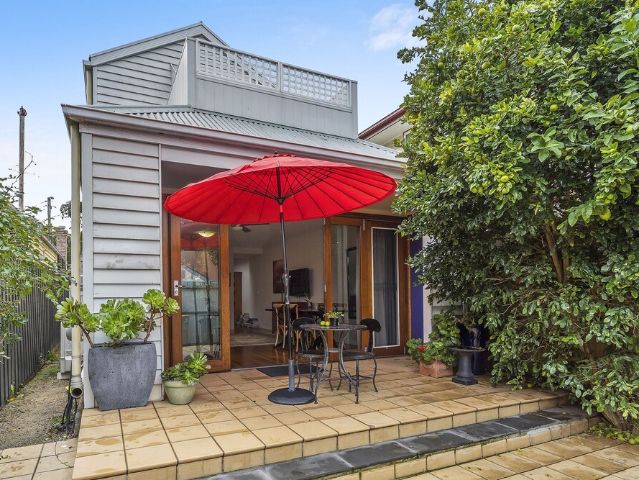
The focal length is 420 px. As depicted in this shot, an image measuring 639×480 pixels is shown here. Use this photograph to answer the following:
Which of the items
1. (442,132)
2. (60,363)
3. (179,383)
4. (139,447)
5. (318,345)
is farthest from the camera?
(318,345)

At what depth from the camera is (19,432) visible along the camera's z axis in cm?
341

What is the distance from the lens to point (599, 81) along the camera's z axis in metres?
3.18

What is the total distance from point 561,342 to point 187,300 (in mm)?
3846

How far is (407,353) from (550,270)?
3.11m

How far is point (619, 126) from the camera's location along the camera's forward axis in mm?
2767

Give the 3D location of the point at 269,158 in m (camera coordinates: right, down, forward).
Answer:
(-0.40, -0.64, 3.26)

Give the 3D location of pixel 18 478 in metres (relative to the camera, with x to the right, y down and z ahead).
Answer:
(-1.89, 1.49, 2.55)

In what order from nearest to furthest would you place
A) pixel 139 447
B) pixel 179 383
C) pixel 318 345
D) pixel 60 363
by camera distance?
pixel 139 447 → pixel 179 383 → pixel 60 363 → pixel 318 345

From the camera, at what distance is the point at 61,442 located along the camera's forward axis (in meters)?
3.15

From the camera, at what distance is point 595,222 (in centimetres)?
331

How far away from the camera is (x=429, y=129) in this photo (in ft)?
13.9

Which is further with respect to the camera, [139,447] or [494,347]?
[494,347]

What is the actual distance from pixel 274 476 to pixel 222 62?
5.24 meters

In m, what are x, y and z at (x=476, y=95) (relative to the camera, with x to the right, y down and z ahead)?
(1.37, -1.27, 3.69)

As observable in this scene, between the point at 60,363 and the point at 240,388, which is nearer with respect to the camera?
the point at 240,388

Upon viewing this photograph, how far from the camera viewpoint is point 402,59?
4.42 m

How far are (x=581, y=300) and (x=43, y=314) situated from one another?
7469mm

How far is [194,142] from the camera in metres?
4.06

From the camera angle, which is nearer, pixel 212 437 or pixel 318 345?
pixel 212 437

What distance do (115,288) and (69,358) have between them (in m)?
2.59

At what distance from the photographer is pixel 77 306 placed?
128 inches

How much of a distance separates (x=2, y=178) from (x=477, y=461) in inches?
143
